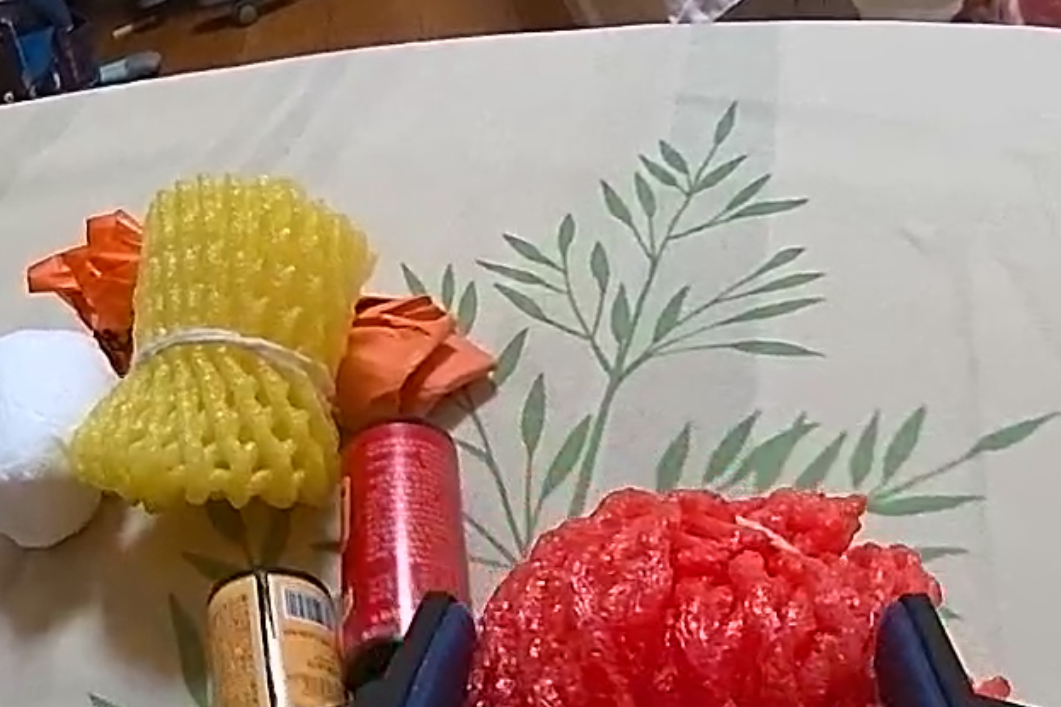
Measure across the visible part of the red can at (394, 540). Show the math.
Real span ~ 2.2 cm
Edges: (343, 542), (465, 538)
Apparent span = sqrt((465 - 343)**2 + (542 - 538)**2) = 122 px
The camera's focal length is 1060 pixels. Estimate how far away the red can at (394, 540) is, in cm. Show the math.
Depth = focal length * real span / apparent span = 1060 * 2.2 / 122 = 19.1 cm
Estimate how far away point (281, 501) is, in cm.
18.2
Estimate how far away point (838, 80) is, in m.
0.327
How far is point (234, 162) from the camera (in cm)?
32.7
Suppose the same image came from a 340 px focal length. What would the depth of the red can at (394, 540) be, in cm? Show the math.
Depth = focal length * real span / apparent span = 340 * 2.2 / 122 = 6.1 cm
